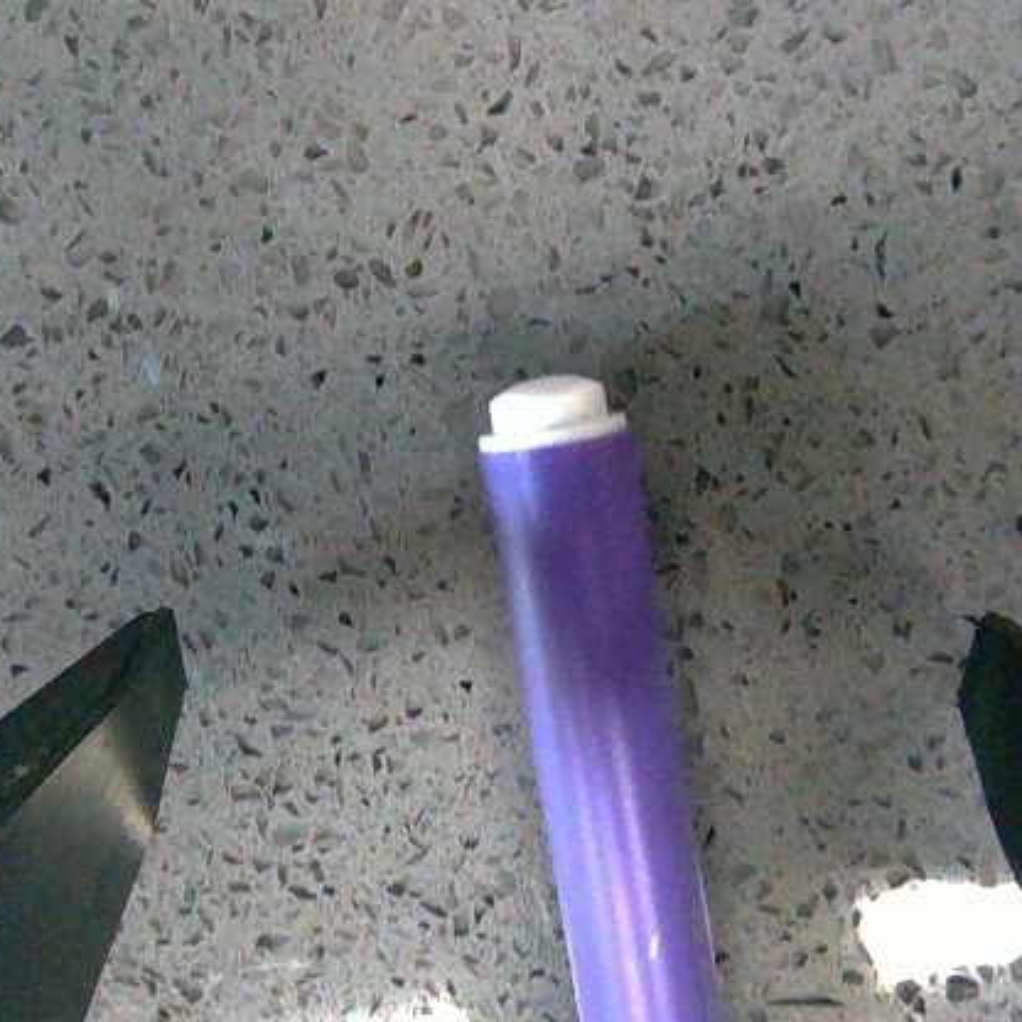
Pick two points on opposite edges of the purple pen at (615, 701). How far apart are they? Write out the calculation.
Real size: about 1.5 cm
Opposite edges: (527, 717), (675, 691)
Size in the image = sqrt((675 - 527)^2 + (717 - 691)^2) = 150 px
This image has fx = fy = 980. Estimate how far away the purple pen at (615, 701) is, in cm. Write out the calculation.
Depth = focal length * real size / size in the image = 980 * 1.5 / 150 = 9.8 cm
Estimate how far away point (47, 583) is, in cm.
11.5
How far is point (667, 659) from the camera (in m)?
0.102
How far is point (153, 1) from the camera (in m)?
0.109
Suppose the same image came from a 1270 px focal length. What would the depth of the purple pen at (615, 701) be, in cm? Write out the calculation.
Depth = focal length * real size / size in the image = 1270 * 1.5 / 150 = 12.7 cm
